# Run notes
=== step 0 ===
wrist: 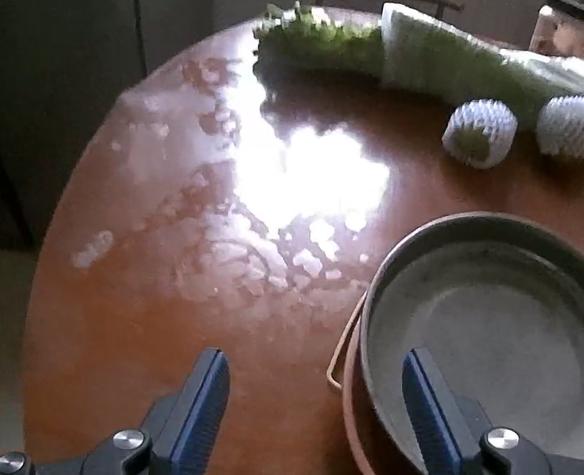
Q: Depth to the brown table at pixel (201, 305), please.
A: approx. 21.4cm
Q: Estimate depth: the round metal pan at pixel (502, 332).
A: approx. 17.3cm
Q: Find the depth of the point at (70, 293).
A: approx. 21.1cm
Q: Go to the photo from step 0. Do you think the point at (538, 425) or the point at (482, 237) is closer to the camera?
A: the point at (538, 425)
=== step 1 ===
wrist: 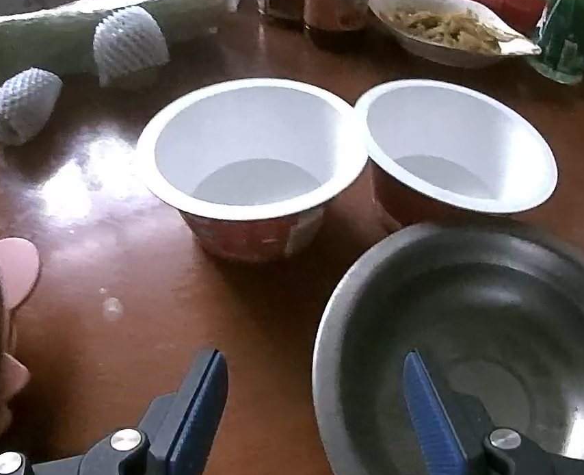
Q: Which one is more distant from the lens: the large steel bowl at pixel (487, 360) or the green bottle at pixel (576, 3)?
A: the green bottle
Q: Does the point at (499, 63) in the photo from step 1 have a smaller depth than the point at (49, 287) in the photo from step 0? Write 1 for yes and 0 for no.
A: 0
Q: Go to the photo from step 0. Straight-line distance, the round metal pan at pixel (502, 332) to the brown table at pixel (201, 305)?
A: approx. 15.0cm
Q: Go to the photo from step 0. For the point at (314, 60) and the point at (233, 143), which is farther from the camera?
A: the point at (314, 60)
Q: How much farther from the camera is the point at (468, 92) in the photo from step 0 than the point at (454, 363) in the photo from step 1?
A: 18.7cm
